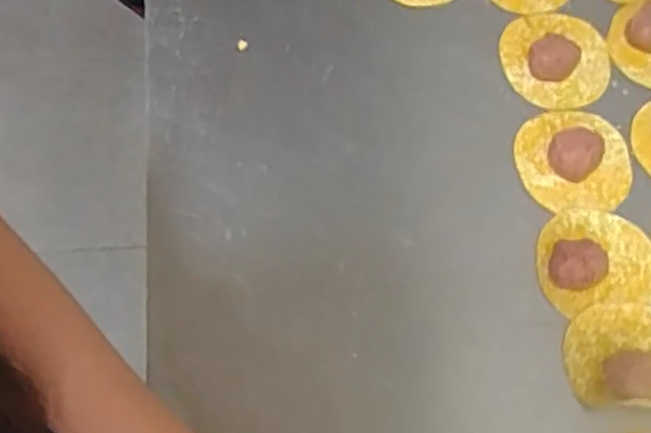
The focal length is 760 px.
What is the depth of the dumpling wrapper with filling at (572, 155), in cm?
53.8
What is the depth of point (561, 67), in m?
0.560
